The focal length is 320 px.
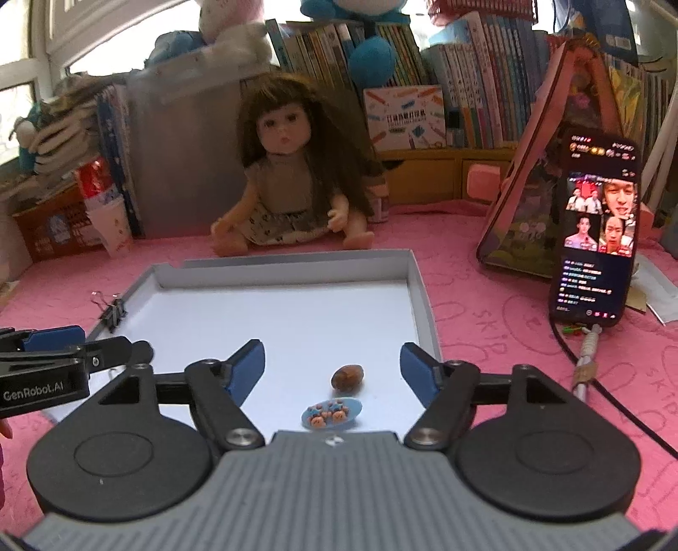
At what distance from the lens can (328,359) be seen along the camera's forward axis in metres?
0.24

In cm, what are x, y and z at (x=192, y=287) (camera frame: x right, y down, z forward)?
(-16.7, 2.0, 34.0)

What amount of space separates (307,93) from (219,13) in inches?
12.64

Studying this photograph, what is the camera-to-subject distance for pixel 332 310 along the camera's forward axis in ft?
0.93

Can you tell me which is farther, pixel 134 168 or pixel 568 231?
pixel 134 168

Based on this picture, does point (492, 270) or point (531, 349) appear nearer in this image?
point (531, 349)

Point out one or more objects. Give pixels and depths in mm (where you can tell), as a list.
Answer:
- white shallow tray [420, 288]: 256 mm
- doll [288, 178]: 390 mm
- blue oval charm [332, 412]: 183 mm
- brown nut [348, 376]: 203 mm
- cable [587, 360]
- phone [593, 229]: 198 mm

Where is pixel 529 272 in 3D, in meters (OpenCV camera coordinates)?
(0.203, 0.002, 0.288)

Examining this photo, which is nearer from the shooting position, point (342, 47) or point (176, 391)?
point (176, 391)

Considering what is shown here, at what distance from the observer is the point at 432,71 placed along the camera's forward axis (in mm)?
412

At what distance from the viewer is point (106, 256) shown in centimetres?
47.2

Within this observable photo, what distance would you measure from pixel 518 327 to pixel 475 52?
40.0cm

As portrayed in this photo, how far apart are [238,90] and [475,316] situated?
447 mm

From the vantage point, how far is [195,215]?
49.3 centimetres

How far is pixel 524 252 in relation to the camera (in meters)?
0.28

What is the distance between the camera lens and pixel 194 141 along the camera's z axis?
45.2 centimetres

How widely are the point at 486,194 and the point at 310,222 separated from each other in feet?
0.73

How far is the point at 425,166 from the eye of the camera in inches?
17.24
